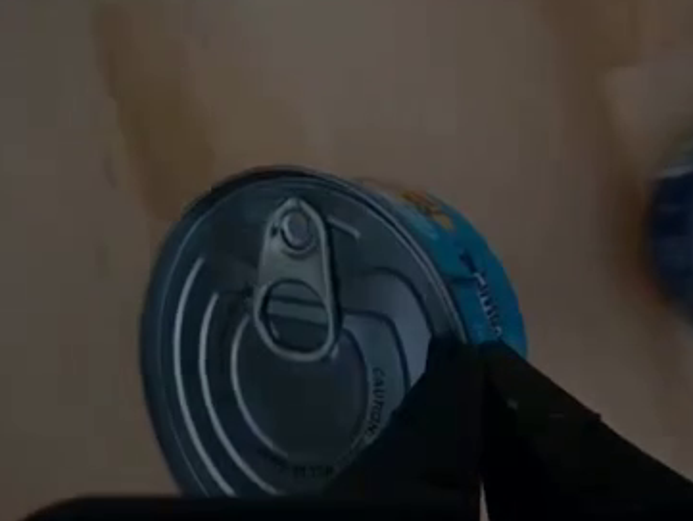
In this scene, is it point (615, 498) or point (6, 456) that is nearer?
point (615, 498)

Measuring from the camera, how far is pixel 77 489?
195mm

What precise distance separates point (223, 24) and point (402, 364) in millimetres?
119

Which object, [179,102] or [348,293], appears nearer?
[348,293]

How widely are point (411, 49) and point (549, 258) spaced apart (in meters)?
0.077

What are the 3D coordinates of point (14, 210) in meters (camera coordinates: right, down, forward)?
(-0.093, -0.014, 0.189)

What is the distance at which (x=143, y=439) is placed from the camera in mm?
197

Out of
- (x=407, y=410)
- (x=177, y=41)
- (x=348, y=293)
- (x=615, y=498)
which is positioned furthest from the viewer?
(x=177, y=41)

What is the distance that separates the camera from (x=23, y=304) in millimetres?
193

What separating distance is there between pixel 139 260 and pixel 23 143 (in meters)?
0.044

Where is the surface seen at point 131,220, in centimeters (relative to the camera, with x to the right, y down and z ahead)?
(-6.1, -1.2, 18.9)

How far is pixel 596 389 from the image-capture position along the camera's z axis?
0.195m

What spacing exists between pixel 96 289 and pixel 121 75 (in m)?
0.061

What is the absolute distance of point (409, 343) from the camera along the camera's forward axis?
0.356 ft

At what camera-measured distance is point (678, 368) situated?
0.194 m

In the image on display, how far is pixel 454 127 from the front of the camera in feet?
0.607

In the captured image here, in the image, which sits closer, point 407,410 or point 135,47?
point 407,410

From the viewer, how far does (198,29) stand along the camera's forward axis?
18.1cm

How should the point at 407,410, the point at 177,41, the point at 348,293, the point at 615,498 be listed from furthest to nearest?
the point at 177,41 → the point at 348,293 → the point at 407,410 → the point at 615,498

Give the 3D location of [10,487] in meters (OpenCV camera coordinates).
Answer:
(-0.099, 0.068, 0.199)

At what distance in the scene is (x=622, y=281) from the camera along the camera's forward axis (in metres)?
0.192

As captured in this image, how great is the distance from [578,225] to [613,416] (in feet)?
0.211

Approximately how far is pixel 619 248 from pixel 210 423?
136 millimetres
